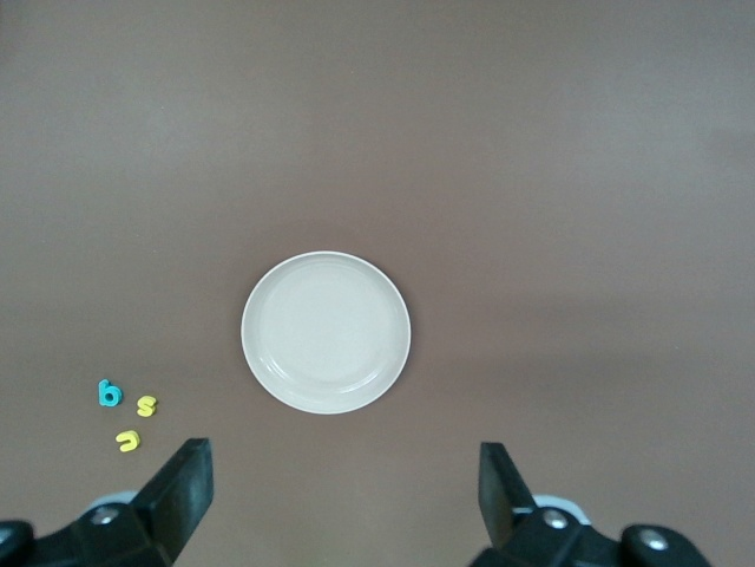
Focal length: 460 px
How far apart sideways are the gripper tips and the beige plate at 326,332, and in what direction? Measure in cm. -> 5.1 cm to the left.
How far forward until the jaws are level with the beige plate at 326,332? Measure in cm. -> ~39.0 cm.
